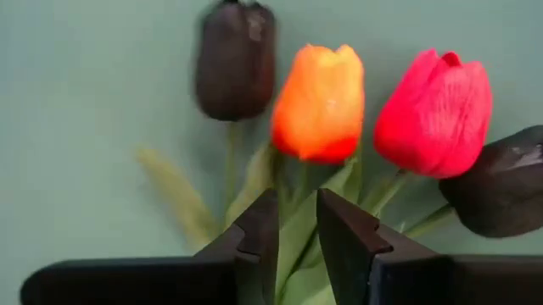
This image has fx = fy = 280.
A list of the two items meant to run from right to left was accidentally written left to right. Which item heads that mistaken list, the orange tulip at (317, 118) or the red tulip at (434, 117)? The orange tulip
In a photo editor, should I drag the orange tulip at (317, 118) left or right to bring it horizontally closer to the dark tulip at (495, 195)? Right
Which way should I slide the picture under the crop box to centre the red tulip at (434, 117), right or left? Left
